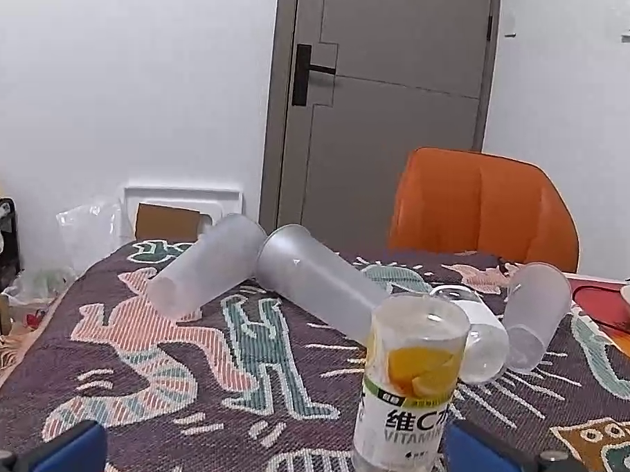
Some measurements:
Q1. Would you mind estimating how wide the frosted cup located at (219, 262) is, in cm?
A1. 6.4 cm

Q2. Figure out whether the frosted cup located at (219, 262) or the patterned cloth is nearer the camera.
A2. The patterned cloth

